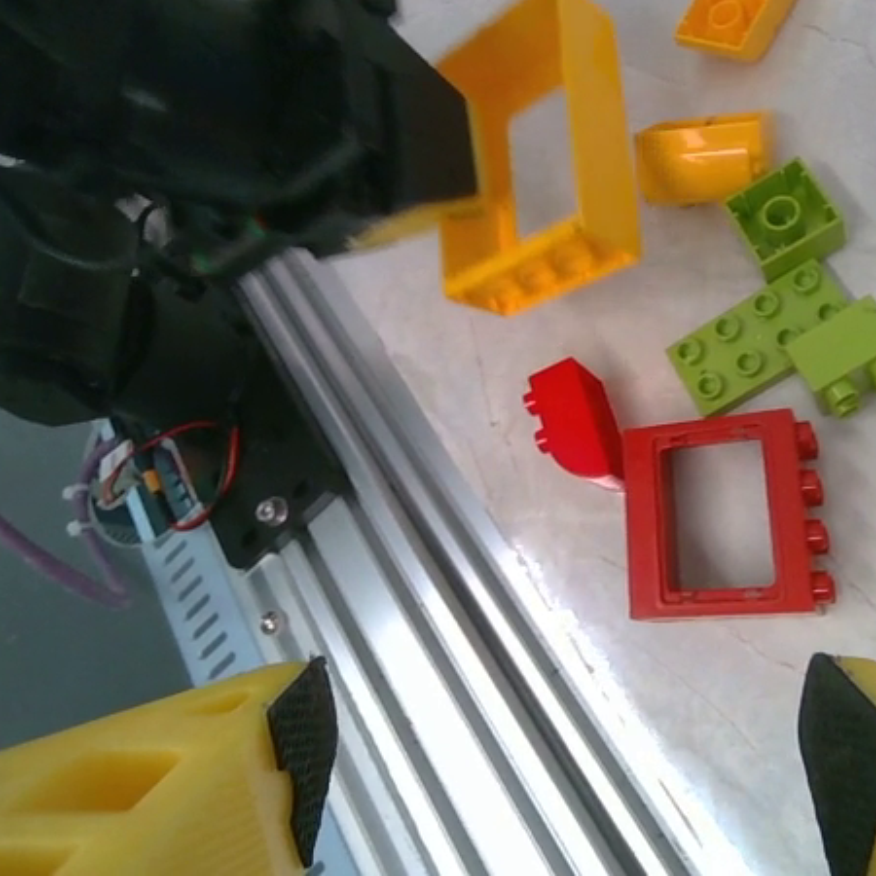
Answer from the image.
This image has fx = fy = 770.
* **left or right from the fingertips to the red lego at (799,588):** Right.
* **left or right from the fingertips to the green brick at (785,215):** Right.
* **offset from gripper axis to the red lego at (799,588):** Right 2.8 inches / down 3.0 inches.
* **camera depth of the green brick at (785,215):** 11.0 inches.
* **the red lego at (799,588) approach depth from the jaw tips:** 4.5 inches.
